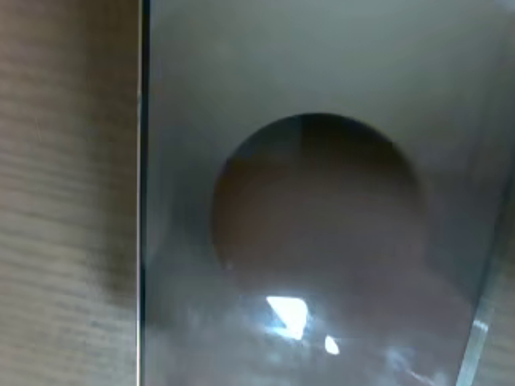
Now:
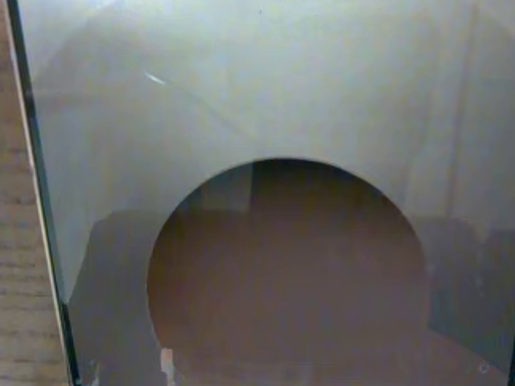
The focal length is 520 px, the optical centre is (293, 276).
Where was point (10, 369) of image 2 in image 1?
[86, 256]
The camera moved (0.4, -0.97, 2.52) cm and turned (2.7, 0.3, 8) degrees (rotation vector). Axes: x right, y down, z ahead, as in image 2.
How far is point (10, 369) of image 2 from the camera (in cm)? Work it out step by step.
In image 1: (86, 256)
Lens distortion: small
With the camera's turn undone = (86, 256) rotated by (-2.7, -0.3, -8) degrees = (84, 310)
Disparity in x = 84 − 10 = 74 px
Pixels from centre = 84 − 293 = -209 px
Depth = (focal length × move right − pixels from centre × move ahead) ÷ disparity = (520 × 0.4 − (-209) × 2.52) ÷ 74 = (208 − (-526.68)) ÷ 74 = 734.68 ÷ 74 = 9.9 cm
